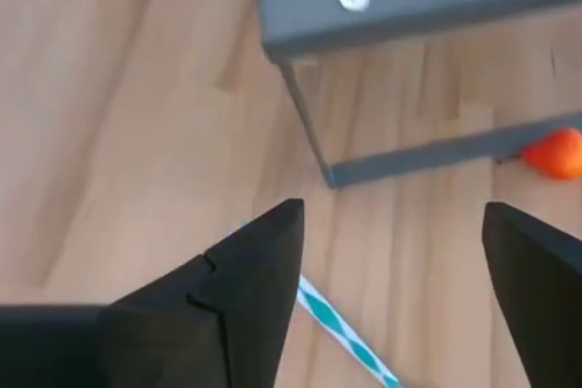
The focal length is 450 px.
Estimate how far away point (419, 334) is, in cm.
24.4
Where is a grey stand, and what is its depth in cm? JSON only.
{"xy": [498, 143], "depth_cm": 28.3}
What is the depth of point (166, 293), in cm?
6.2
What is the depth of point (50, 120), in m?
0.301
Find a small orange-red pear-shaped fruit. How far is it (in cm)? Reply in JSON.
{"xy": [554, 155], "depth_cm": 25.8}
